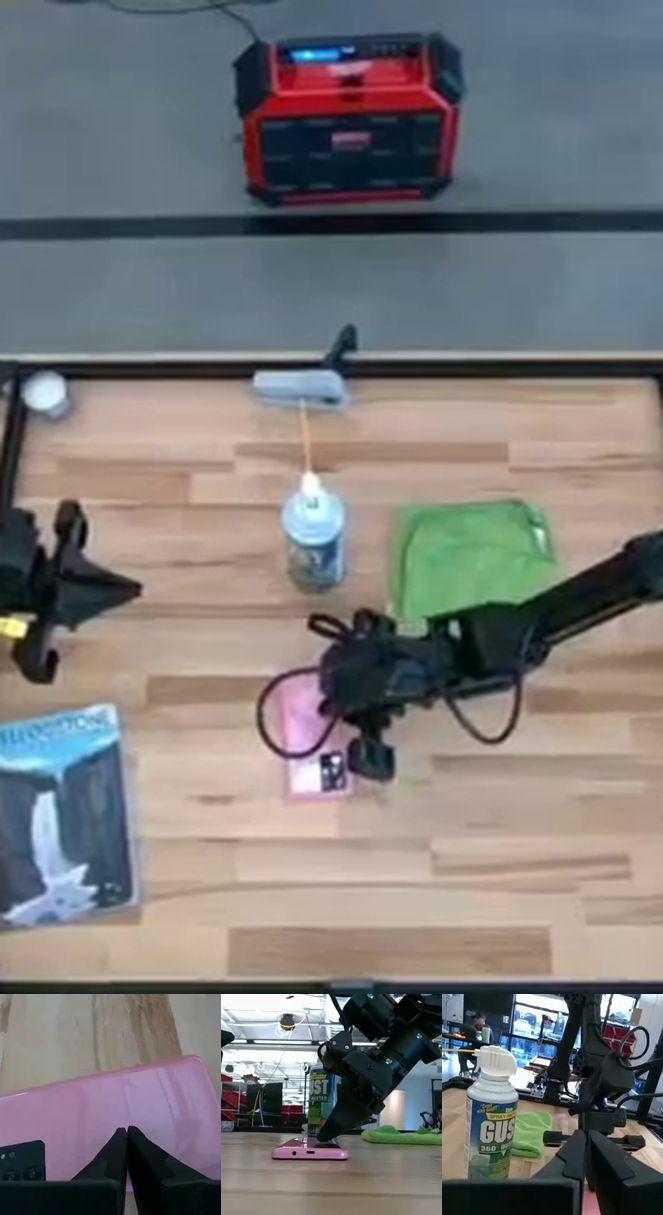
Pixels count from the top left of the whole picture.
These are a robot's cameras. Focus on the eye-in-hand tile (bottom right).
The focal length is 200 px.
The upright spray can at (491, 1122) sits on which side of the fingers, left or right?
From the hand's current position, the upright spray can at (491, 1122) is to the left.
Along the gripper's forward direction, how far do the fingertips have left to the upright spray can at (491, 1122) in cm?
Only counting the approach direction, the upright spray can at (491, 1122) is forward of the fingertip plane by 9.7 cm.
